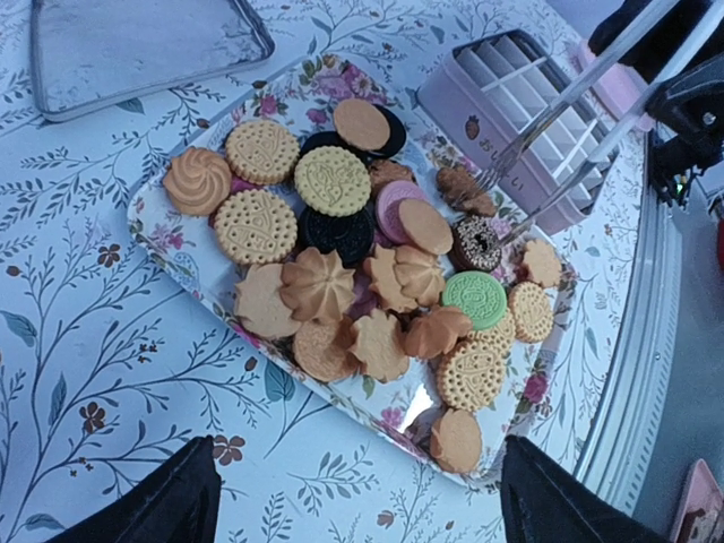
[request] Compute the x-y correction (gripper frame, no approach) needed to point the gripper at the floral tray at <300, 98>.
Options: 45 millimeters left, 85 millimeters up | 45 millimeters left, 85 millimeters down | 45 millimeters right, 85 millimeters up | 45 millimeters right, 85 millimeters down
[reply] 45 millimeters left, 85 millimeters up
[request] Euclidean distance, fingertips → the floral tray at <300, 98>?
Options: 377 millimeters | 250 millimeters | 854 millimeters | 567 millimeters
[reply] 250 millimeters
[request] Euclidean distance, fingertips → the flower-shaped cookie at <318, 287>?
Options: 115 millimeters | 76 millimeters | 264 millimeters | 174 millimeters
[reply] 115 millimeters
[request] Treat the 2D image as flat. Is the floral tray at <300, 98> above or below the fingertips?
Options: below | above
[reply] above
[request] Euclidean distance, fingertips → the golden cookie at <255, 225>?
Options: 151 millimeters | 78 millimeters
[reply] 151 millimeters
